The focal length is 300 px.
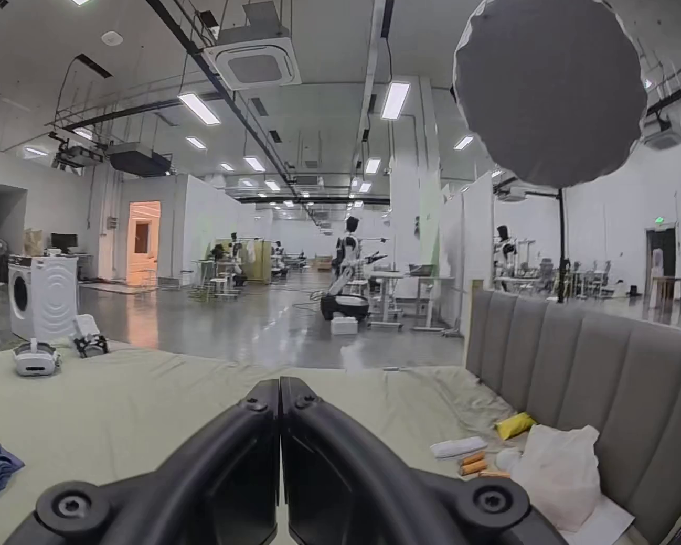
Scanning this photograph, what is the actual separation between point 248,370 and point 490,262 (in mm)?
2359

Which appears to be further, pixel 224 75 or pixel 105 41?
pixel 224 75

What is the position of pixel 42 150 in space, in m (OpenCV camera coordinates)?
(-7.895, -3.249, 4.709)

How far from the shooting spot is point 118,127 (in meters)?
5.844

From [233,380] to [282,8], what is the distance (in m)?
5.689

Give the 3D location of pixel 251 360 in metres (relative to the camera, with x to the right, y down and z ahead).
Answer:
(-0.798, 0.823, 2.586)

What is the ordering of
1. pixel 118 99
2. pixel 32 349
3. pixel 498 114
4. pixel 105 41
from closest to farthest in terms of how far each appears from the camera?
pixel 32 349 < pixel 498 114 < pixel 105 41 < pixel 118 99

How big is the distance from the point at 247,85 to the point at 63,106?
673.6 cm

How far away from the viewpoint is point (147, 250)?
6.540 m

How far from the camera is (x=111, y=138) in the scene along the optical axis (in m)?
5.775

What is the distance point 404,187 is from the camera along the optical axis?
20.676 feet

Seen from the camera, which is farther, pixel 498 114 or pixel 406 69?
pixel 406 69

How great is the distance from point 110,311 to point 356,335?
3.723m

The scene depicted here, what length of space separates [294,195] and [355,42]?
4.133m

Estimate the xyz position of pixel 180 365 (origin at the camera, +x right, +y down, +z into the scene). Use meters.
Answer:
(-0.638, 0.398, 1.067)

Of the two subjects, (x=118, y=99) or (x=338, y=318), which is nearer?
(x=338, y=318)

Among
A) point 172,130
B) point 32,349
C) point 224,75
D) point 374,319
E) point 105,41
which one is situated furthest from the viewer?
point 172,130

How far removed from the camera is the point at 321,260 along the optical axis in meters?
7.619

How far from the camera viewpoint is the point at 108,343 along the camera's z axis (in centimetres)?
114.2

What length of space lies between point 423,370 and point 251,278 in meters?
6.762

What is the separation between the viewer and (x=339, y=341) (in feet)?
11.175

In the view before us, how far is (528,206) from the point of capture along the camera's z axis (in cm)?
879.1

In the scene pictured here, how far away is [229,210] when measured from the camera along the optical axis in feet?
24.759
